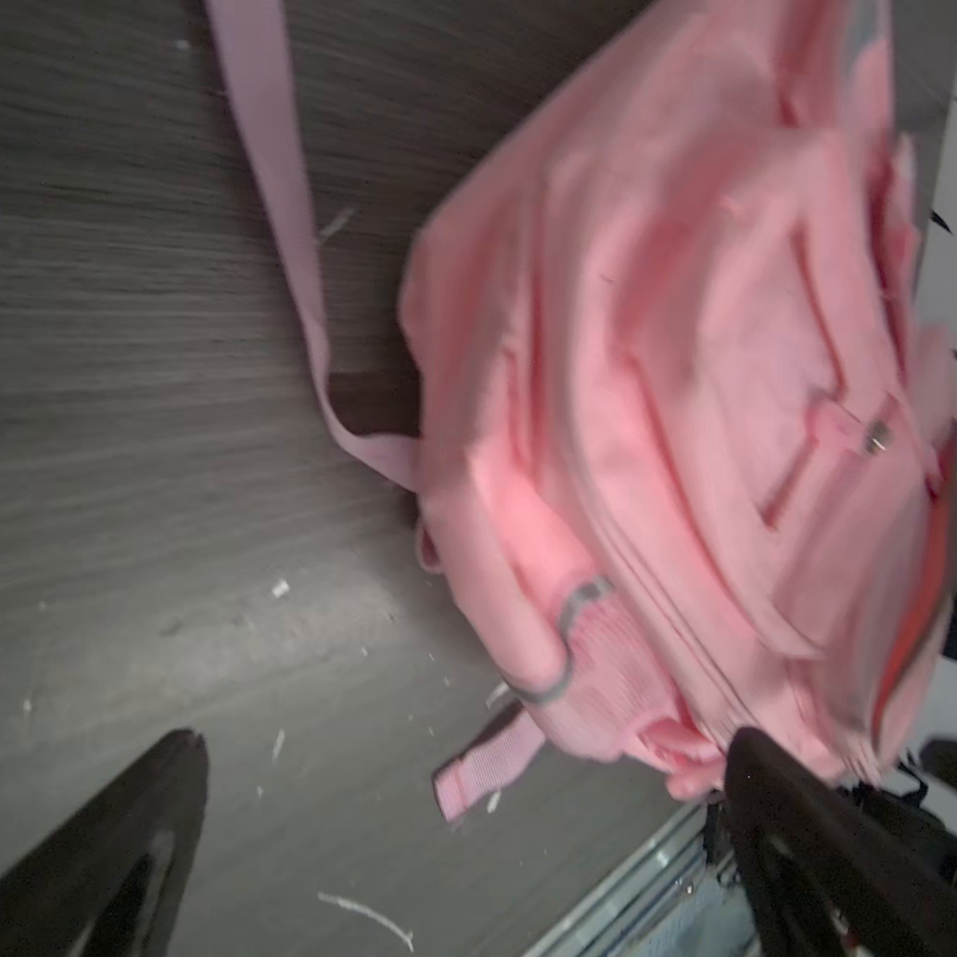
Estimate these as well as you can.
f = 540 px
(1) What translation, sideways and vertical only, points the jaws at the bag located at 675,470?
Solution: Lining up the fingers on the bag located at 675,470 means moving them 69 millimeters to the right and 12 millimeters up.
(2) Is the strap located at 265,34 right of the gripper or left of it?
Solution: For alignment with the strap located at 265,34, the direction of travel is left.
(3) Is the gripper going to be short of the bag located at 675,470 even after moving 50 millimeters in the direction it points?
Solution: Yes
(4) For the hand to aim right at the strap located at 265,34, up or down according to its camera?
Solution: To point right at the strap located at 265,34, the image-frame shift for the gripper is up.
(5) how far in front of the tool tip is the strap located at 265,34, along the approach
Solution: The strap located at 265,34 lies ahead of the gripper tips, along the gripper axis, by 130 millimeters.
